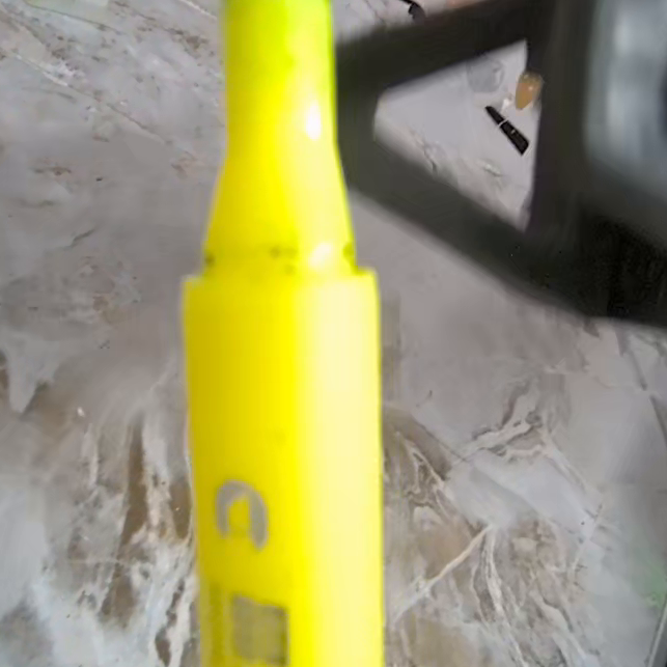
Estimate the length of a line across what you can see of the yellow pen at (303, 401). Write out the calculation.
Real size ≈ 1.5 cm
Opposite edges: (188, 405), (379, 399)
Size in the image = √((379 - 188)² + (405 - 399)²) = 191 px
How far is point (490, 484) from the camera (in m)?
0.34
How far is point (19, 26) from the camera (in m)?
0.31
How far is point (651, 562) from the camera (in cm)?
39.6
